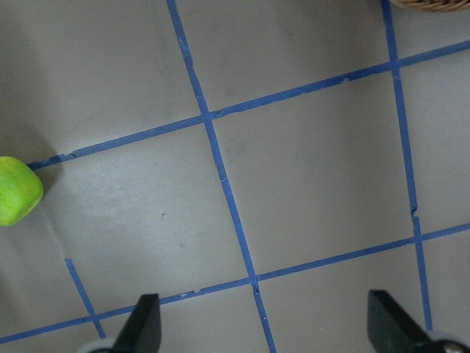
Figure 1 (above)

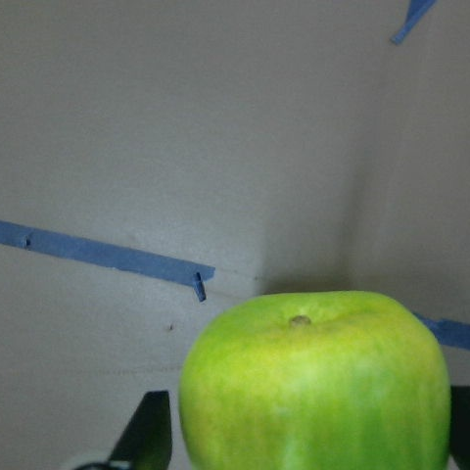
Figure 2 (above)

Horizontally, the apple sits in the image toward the right.
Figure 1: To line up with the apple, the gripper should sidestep left.
